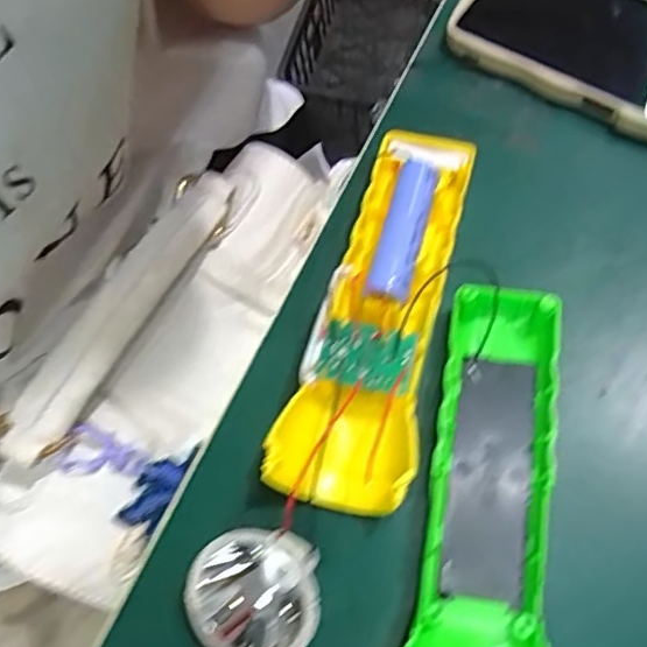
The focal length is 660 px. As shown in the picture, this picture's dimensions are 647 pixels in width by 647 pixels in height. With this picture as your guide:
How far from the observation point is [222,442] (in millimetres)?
272

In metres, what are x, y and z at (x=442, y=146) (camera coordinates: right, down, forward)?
(0.055, -0.081, 0.295)

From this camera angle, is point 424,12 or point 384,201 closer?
point 384,201

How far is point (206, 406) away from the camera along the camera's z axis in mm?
287

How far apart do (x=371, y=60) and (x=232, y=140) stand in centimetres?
105.9

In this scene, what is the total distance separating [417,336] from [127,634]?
15.1 cm

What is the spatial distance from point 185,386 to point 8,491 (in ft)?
0.240

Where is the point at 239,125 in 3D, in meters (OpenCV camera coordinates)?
(-0.042, -0.102, 0.342)

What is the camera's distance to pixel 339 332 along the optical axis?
25.2 centimetres

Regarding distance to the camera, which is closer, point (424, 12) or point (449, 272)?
point (449, 272)

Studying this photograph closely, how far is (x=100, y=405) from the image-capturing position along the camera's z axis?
0.870 ft

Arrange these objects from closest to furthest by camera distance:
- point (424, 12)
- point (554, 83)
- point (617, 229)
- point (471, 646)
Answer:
point (471, 646) < point (554, 83) < point (617, 229) < point (424, 12)

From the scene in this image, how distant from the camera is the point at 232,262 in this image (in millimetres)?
283

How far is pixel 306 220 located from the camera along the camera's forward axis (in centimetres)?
30.5

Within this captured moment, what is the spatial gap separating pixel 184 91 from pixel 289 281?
0.101m

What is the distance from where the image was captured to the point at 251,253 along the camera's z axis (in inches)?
11.33

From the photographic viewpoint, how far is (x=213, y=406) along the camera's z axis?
28.9 centimetres

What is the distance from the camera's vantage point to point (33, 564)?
0.260 metres

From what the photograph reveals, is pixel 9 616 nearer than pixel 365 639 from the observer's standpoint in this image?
No

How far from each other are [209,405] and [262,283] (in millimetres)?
56

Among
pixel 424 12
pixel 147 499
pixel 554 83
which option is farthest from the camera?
pixel 424 12

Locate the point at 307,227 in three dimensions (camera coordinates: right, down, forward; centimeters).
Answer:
(-0.7, -4.5, 30.7)

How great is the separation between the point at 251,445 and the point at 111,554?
0.066 metres
